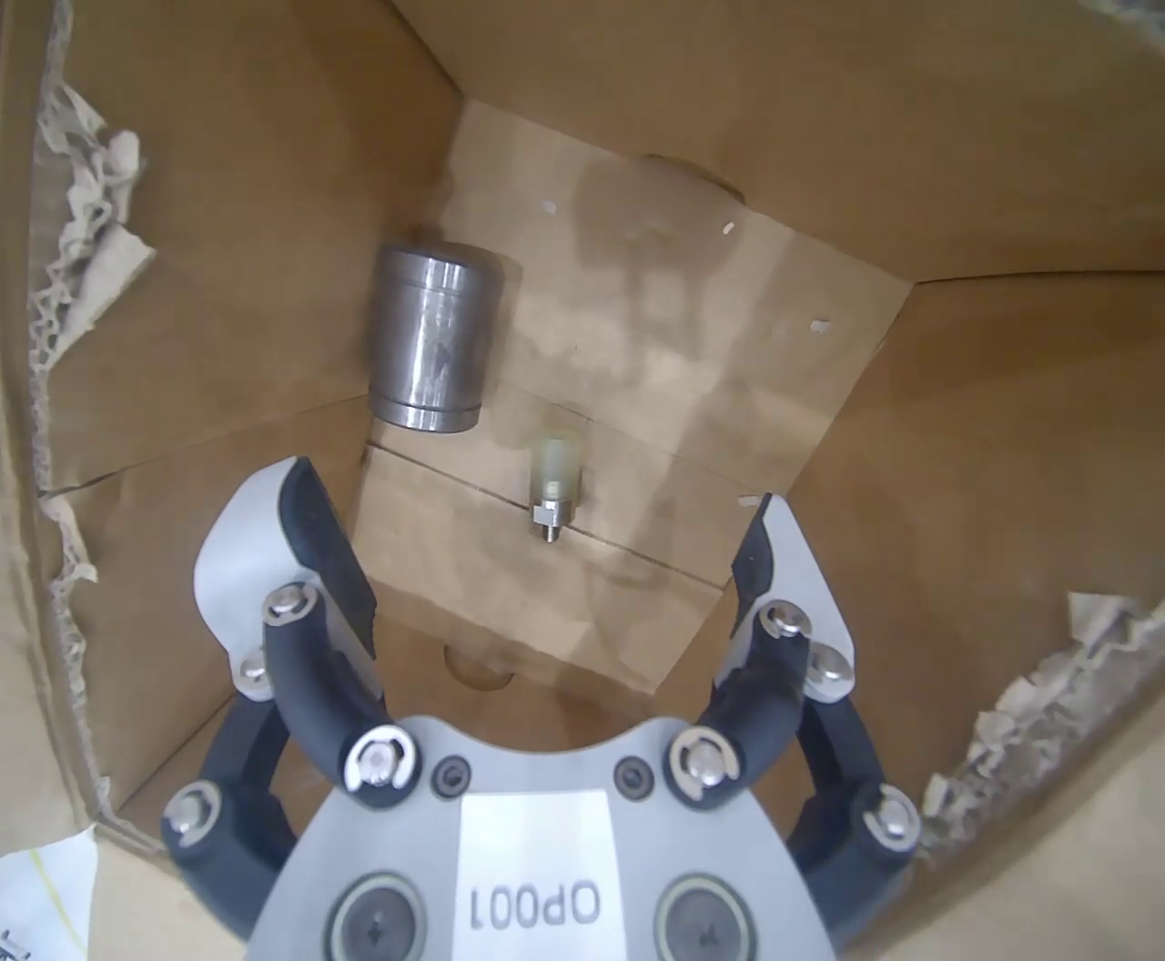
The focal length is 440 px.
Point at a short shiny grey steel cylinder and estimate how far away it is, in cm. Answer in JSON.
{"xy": [432, 343], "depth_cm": 17.5}
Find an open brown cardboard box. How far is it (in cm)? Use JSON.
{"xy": [908, 136], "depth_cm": 10.0}
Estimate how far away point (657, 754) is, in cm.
6.2
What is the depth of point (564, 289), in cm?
20.5
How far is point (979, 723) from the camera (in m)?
0.09
